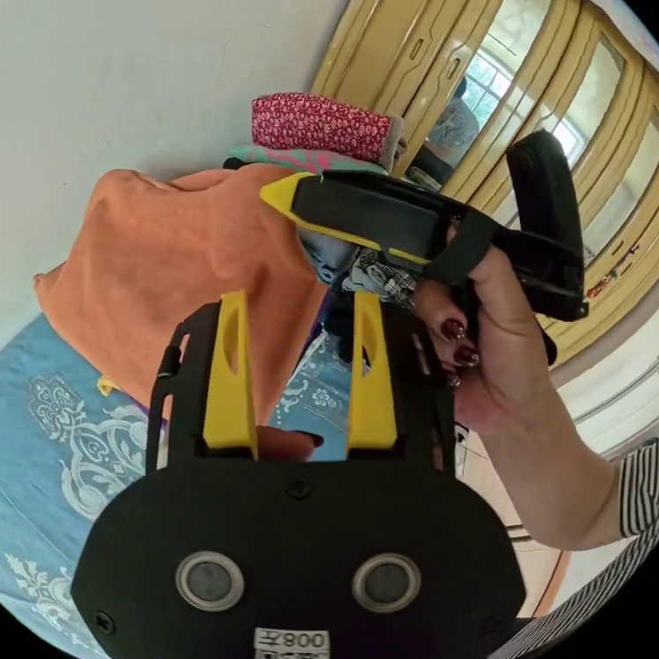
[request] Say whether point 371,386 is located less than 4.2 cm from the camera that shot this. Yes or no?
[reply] no
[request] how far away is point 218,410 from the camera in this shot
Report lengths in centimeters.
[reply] ~6.9 cm
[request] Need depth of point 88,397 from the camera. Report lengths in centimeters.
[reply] ~44.2 cm
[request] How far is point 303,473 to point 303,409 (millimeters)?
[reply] ~715 mm
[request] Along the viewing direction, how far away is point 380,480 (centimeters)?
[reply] ~5.3 cm
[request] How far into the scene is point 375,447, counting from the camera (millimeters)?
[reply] ~67 mm
